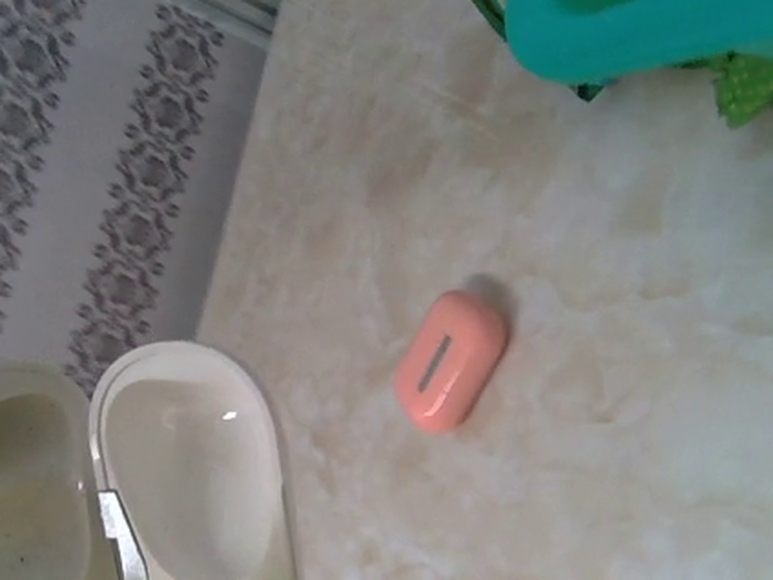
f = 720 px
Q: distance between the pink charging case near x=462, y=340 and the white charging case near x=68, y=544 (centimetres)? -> About 22.4 cm
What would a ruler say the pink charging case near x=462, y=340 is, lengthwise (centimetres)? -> About 5.8 cm
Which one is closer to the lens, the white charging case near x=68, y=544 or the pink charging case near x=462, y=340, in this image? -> The white charging case
